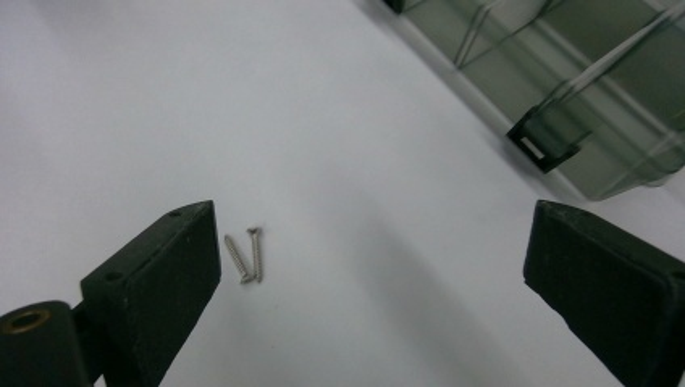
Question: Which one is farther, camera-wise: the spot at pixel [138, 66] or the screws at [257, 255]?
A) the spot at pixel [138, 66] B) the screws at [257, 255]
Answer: A

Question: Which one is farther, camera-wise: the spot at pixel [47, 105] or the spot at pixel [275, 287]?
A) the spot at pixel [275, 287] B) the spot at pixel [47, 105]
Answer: B

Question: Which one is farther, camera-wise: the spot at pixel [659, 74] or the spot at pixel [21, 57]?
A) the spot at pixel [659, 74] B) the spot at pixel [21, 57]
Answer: B

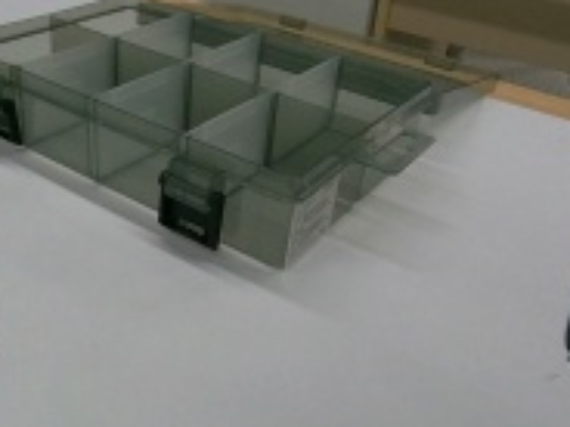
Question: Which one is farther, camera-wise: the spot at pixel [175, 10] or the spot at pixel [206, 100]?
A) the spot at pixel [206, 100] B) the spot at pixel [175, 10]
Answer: B

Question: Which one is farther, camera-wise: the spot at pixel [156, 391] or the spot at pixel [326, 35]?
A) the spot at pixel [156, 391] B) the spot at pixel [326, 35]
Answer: B

